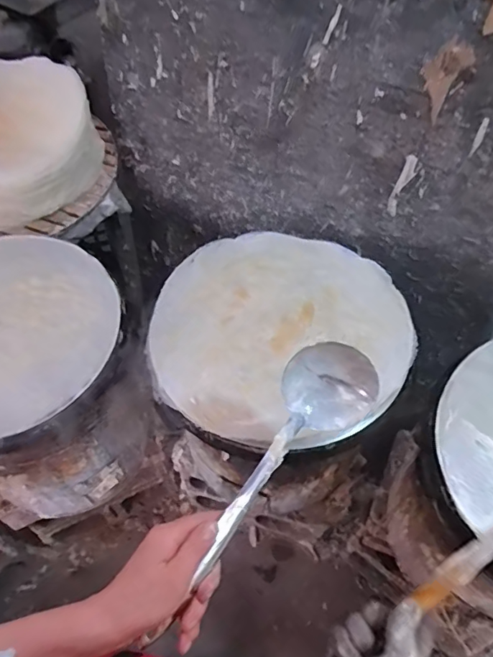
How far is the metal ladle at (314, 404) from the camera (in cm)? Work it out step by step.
Opposite edges: (378, 390), (189, 585)
True span ~ 26.9 cm
Span in the image = sqrt((378 - 189)**2 + (585 - 390)**2) = 272 px
Focal length ~ 500 px
Depth = focal length * true span / span in the image = 500 * 26.9 / 272 = 49.4 cm
